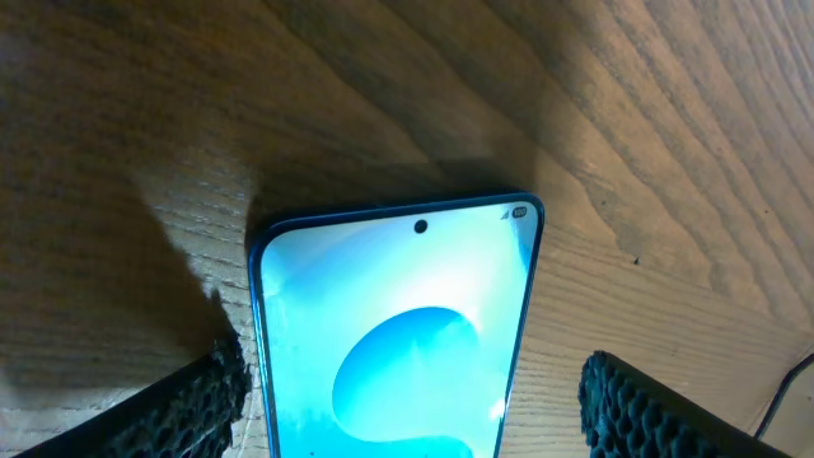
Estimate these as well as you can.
<question>camera view, up or down, to get the fingers pointed at the phone located at column 391, row 286</question>
<answer>up</answer>
<question>Along the gripper's forward direction, how far do the fingertips have left to the phone located at column 391, row 286 in cm? Just the number.</question>
<answer>1.1</answer>
<question>How far to the side of the end effector does the phone located at column 391, row 286 lie in cm?</question>
<answer>left by 0.4</answer>
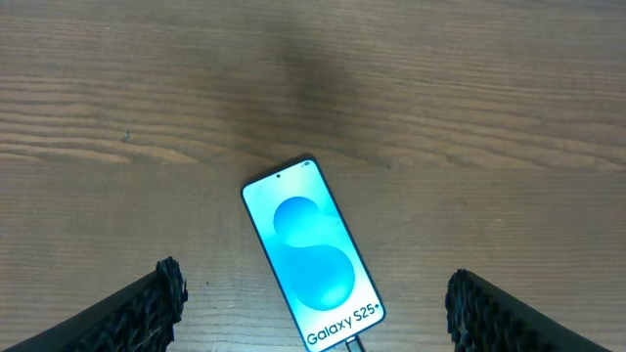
<question>Along the gripper's forward direction, how far do the fingertips have left to the phone located at column 327, row 285 in cm? Just the number.</question>
<answer>13.4</answer>
<question>How far to the side of the end effector does the phone located at column 327, row 285 lie in cm?</question>
<answer>right by 1.1</answer>
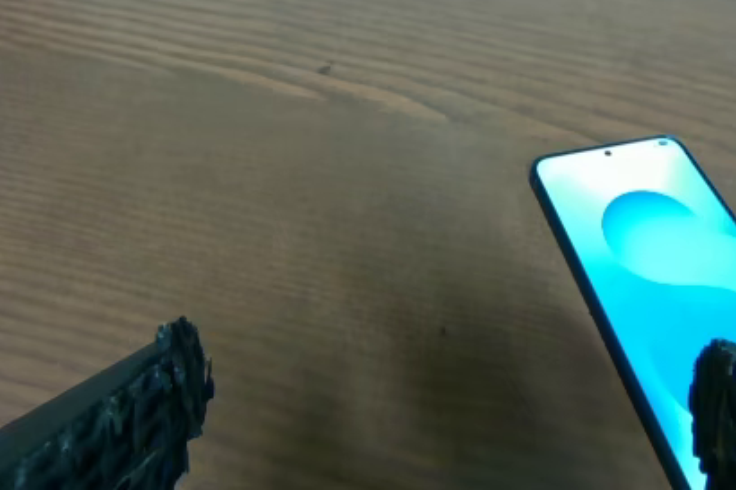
<question>Along the gripper's forward direction, how far do the fingertips have left to the phone located at column 679, row 282 in cm? Just the number.</question>
<answer>10.7</answer>
<question>How far to the side of the end effector does the phone located at column 679, row 282 lie in cm?</question>
<answer>right by 8.7</answer>
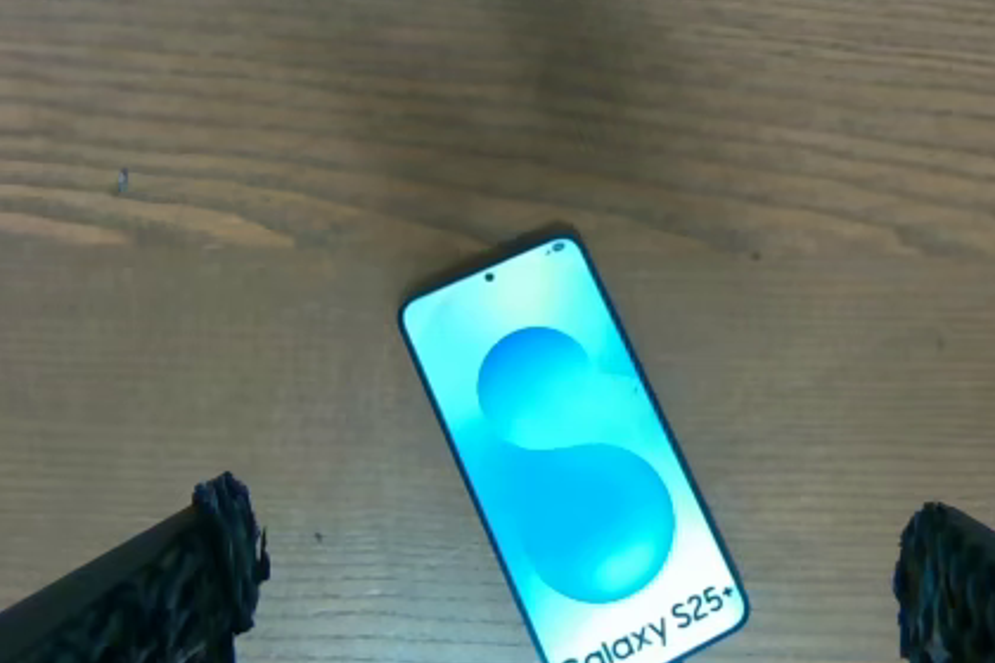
<question>Along the gripper's forward direction, how far do the fingertips have left to the phone located at column 612, row 552 in cm? Just the number.</question>
<answer>13.2</answer>
<question>How far to the side of the end effector does the phone located at column 612, row 552 lie in cm?</question>
<answer>right by 1.2</answer>
